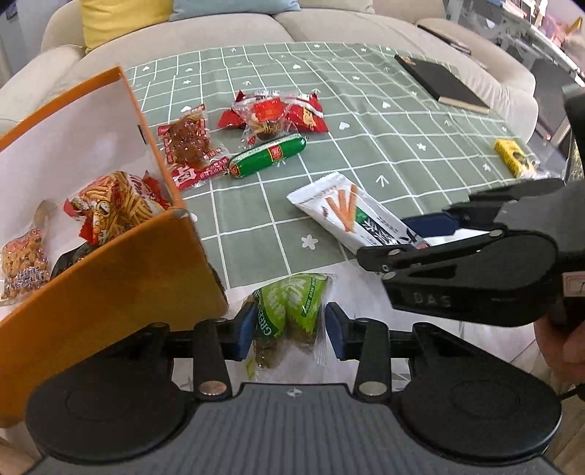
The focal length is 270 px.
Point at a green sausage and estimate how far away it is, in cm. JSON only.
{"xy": [268, 155], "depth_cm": 24.9}
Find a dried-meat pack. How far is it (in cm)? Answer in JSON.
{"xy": [188, 144], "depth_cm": 26.6}
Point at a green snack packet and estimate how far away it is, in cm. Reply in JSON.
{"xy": [292, 303], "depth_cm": 13.6}
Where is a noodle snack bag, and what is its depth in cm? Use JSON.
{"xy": [117, 205], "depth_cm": 17.5}
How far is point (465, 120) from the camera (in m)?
0.370
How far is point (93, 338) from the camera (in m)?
0.104
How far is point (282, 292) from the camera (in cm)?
14.0
